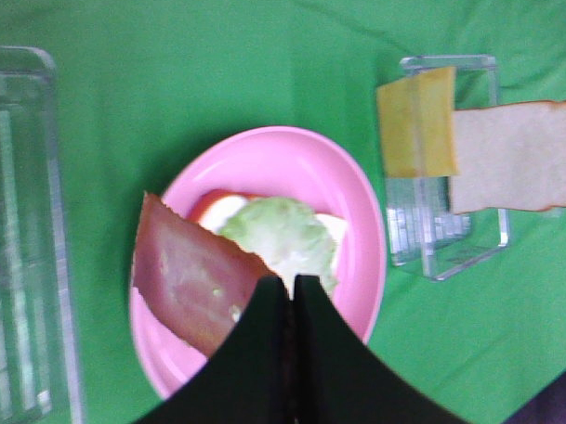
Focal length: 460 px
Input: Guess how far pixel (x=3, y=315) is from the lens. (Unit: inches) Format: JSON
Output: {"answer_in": 9.7}
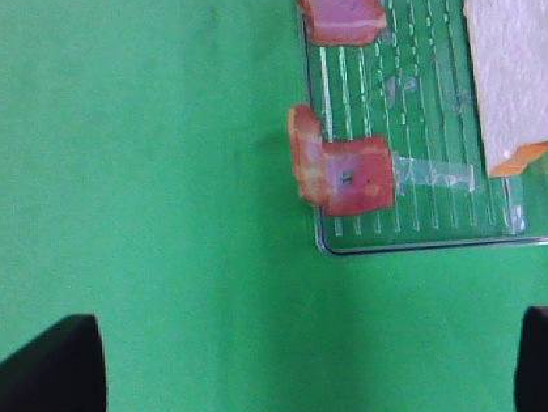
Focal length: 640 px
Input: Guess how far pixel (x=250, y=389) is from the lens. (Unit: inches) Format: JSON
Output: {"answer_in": 13.4}
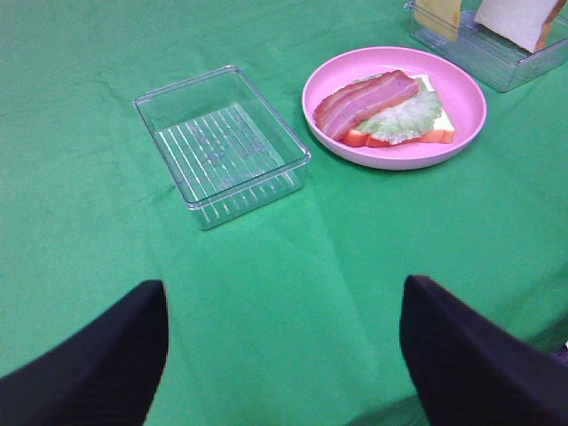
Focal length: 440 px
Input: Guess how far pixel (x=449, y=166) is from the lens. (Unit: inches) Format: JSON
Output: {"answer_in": 19.0}
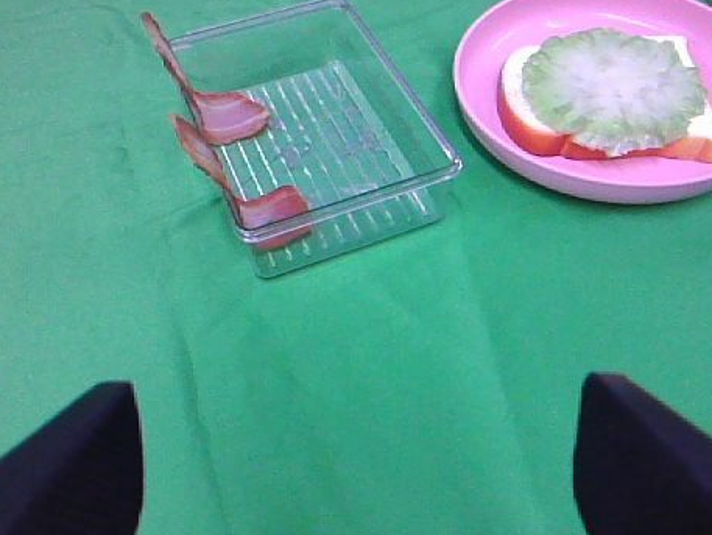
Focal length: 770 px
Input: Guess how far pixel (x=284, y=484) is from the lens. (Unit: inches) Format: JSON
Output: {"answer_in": 14.6}
